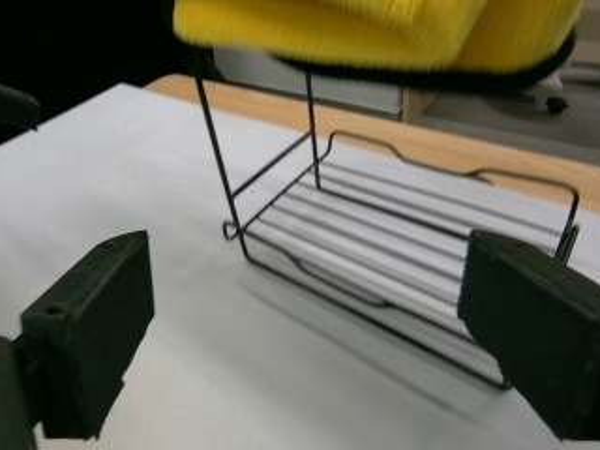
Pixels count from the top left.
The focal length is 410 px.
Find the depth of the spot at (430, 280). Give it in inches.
12 inches
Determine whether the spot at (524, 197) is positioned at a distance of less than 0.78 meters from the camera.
yes
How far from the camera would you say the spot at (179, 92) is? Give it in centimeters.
64 centimeters
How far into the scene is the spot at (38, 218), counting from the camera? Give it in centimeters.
40 centimeters
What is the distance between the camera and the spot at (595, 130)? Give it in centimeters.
147 centimeters
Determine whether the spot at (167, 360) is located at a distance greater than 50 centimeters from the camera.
no
